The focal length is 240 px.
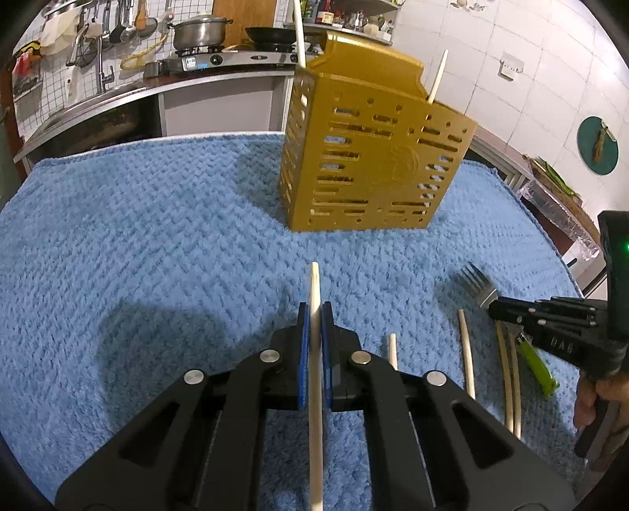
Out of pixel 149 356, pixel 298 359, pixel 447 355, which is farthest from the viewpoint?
pixel 447 355

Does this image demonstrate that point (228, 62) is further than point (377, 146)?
Yes

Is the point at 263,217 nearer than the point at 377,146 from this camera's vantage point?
No

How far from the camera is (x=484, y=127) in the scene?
3.532 feet

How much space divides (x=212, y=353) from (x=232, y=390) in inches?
3.08

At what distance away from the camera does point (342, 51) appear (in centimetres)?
15.5

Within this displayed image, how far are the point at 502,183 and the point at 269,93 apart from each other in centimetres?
105.5

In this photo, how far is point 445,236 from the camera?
9.75 inches

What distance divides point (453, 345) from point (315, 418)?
12.7 cm

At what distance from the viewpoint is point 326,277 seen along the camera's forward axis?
18.1cm

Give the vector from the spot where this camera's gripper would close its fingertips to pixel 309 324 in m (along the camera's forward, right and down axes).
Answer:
(-0.016, -0.002, 0.001)

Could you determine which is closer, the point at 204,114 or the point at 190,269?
the point at 190,269

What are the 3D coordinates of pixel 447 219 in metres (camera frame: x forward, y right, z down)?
(0.270, 0.166, -0.039)

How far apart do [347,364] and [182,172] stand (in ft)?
0.851

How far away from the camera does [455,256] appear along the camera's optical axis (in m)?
0.227

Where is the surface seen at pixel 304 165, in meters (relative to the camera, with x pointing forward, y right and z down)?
(0.161, -0.006, -0.059)

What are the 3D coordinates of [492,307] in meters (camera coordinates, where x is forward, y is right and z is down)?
(0.177, 0.166, 0.053)

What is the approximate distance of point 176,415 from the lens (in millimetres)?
48

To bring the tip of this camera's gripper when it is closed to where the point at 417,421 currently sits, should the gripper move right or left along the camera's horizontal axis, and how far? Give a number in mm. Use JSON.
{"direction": "right", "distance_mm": 35}

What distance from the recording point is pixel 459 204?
0.307 metres

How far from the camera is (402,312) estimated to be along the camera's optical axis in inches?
6.75

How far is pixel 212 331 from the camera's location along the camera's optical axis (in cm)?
13.6

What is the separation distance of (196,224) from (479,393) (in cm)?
27.2

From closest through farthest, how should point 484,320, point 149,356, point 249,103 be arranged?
point 149,356, point 484,320, point 249,103

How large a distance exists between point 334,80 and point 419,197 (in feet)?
0.446

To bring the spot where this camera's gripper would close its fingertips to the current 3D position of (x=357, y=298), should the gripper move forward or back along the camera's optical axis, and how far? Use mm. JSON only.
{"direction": "forward", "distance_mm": 42}

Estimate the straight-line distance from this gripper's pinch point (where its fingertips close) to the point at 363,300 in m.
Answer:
0.056
